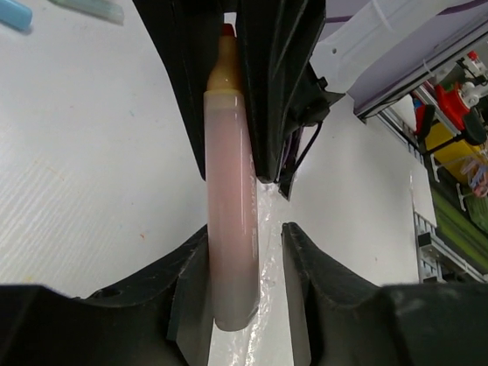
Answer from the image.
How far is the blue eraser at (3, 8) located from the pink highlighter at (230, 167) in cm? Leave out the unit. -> 38.9
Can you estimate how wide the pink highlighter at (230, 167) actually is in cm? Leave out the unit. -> 1.6
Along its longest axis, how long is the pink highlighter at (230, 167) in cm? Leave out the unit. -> 10.3
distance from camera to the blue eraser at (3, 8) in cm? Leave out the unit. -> 34.3
